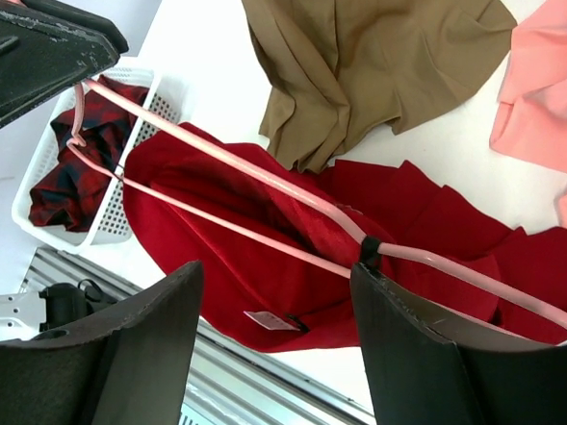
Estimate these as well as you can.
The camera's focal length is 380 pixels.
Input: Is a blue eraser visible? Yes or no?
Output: No
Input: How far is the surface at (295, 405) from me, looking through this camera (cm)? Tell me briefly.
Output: It's roughly 48 cm from the lens.
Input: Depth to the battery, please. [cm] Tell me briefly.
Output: I don't see any battery in this image.
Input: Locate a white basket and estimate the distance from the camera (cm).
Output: (110, 224), 62 cm
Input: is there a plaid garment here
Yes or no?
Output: Yes
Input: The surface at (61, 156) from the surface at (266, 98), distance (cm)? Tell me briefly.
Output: Around 42 cm.
